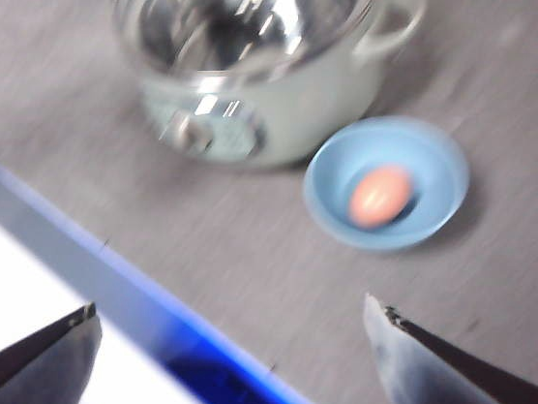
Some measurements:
Is moving up or moving down in the wrist cam view what aims the gripper at the steamer?
=> up
How far does the arm still need to advance before the fingertips are even with the plate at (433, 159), in centimeters? Round it. Digits only.
=> 25
What lateral correction lines the TCP up with the steamer, in centimeters? Round it.
=> right 6
what's the forward distance to the egg from the fingertips along the tool axis
Answer in centimeters. Round it. Digits only.
=> 23
left/right distance from the fingertips to the egg
Answer in centimeters. Round it.
=> right 12
How much does the wrist need to advance for the fingertips to be even with the steamer, in centimeters? Round it. Digits only.
=> 25
